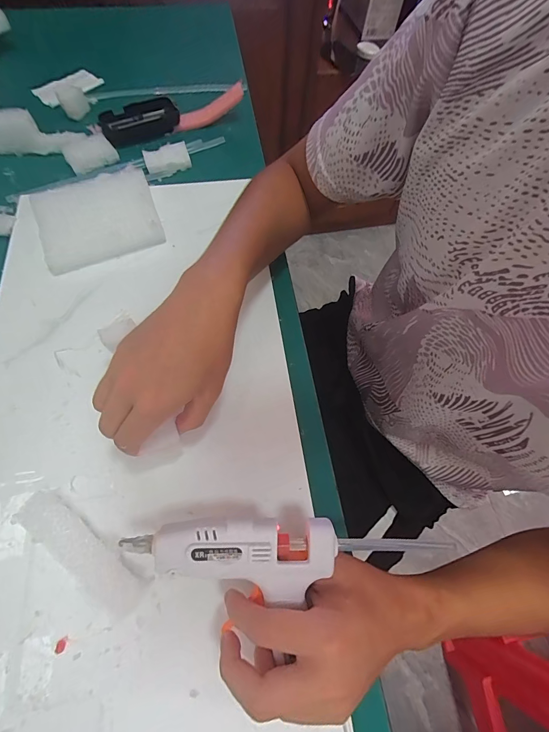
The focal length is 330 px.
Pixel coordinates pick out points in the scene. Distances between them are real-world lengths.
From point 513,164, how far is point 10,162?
1.963 ft

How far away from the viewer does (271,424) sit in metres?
0.324

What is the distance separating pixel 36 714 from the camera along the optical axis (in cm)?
23.3

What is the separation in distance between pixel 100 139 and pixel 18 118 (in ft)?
0.323

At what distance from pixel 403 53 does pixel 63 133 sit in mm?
457

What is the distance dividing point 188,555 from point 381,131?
0.334 meters

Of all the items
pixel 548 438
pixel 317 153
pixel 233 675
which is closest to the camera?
pixel 233 675

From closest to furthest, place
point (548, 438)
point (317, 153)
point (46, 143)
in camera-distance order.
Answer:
point (548, 438)
point (317, 153)
point (46, 143)

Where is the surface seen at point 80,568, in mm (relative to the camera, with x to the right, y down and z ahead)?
(-142, 147, 248)

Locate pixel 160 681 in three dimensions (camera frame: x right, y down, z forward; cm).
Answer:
(-8.0, 22.1, 24.2)

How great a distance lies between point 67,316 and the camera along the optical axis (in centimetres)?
35.3

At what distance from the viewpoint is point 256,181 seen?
0.336 meters

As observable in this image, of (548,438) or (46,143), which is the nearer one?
(548,438)

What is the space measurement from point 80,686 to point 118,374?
0.219 meters

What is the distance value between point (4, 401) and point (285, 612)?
0.993 feet

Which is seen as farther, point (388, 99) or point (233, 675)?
point (388, 99)

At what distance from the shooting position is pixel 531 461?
0.848 ft

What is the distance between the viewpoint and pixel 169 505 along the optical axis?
28.7 cm

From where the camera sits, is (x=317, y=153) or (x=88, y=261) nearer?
(x=317, y=153)

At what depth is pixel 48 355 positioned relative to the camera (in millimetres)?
336

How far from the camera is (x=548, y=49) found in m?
0.160

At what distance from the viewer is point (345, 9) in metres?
0.953

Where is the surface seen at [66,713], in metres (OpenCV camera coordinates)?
(-0.141, 0.235, 0.233)
